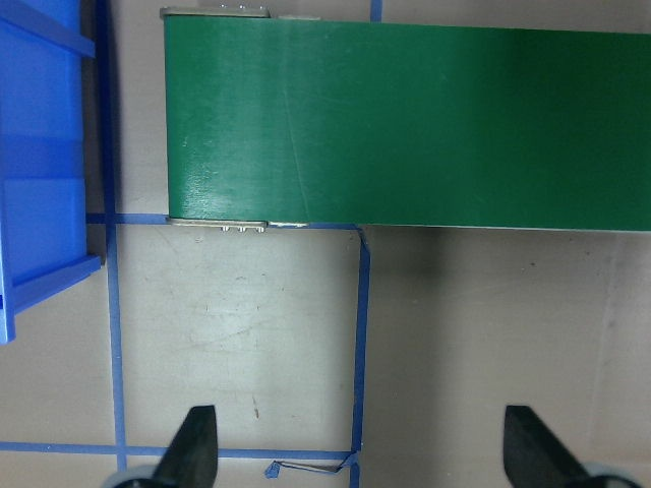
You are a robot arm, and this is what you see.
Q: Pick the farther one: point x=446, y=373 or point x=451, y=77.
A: Point x=446, y=373.
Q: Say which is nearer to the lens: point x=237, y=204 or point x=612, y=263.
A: Point x=237, y=204.
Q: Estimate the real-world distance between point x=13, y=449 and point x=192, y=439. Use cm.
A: 48.7 cm.
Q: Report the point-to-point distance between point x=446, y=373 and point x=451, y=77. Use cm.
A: 28.0 cm.
